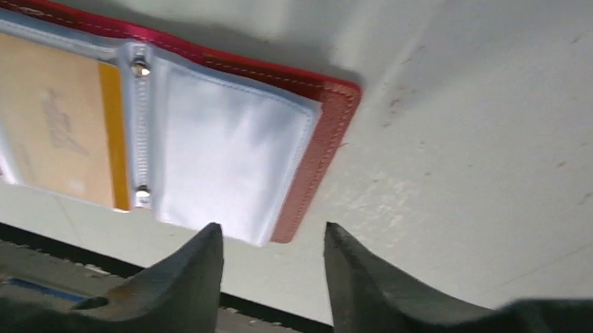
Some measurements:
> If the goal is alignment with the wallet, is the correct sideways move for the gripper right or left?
Left
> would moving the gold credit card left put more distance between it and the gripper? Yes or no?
Yes
